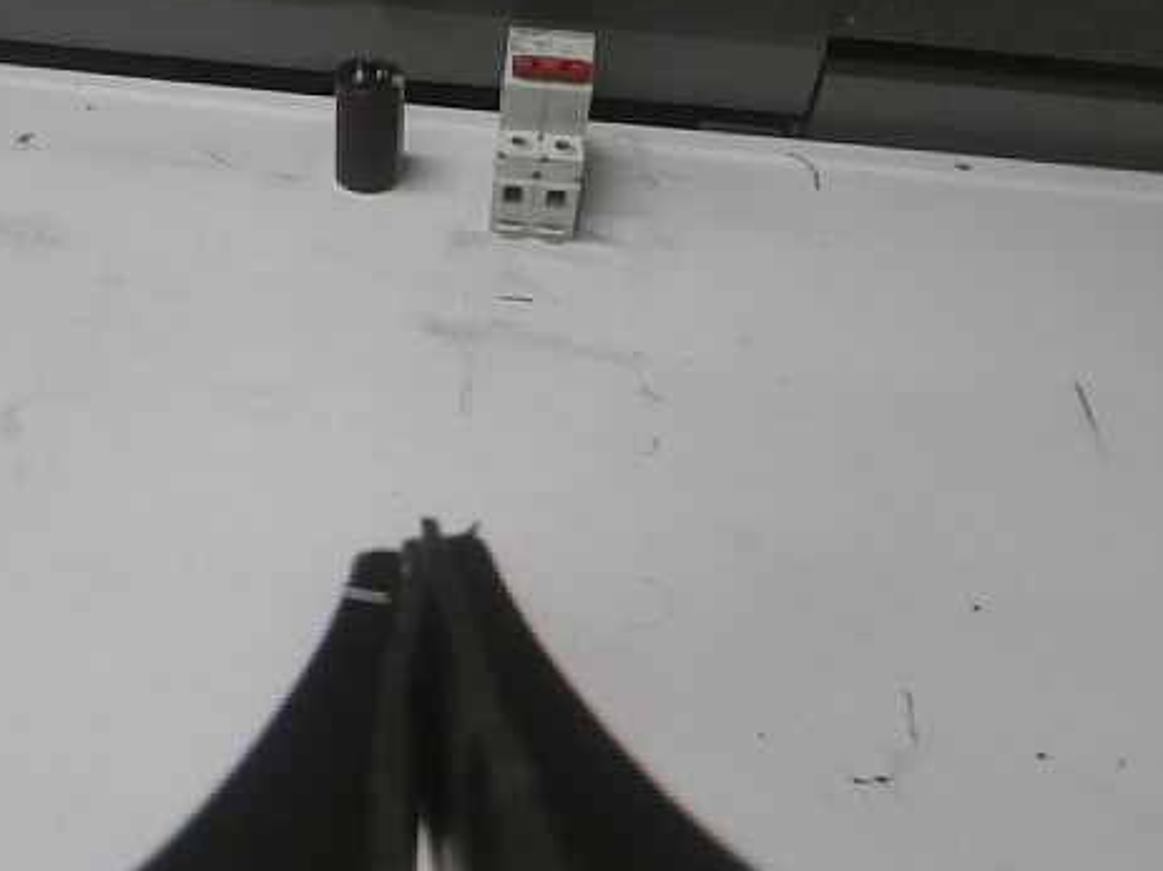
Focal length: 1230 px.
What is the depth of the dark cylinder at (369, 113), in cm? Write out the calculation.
True span ~ 5.7 cm
Opposite edges: (369, 58), (369, 192)
Apparent span = 192 - 58 = 134 px
Distance = focal length * true span / apparent span = 1230 * 5.7 / 134 = 52.3 cm
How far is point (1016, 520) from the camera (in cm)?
41.2
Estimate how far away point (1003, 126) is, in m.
0.571
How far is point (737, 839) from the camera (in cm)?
32.8
